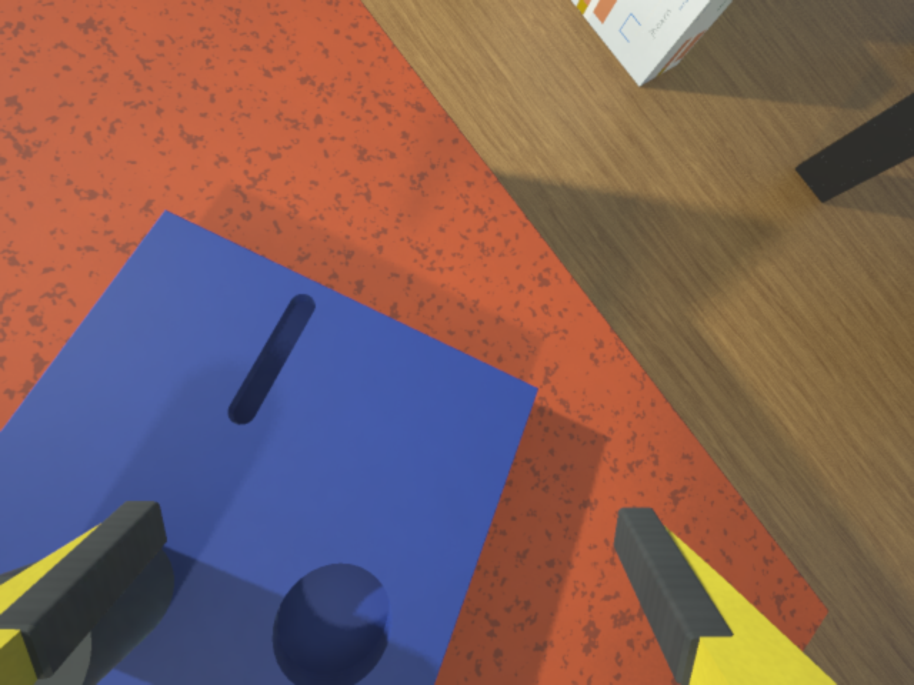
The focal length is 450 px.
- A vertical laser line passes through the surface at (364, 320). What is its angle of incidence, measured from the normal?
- About 0°
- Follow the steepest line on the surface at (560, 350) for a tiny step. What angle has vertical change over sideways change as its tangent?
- About 0°
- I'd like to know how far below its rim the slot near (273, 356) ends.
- About 0.4 inches
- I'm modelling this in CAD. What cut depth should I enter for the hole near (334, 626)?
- About 0.5 inches
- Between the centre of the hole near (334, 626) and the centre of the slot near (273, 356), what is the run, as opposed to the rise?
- About 3.6 inches
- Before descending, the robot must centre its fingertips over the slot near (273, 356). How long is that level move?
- About 2.2 inches
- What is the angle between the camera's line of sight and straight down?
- About 20°
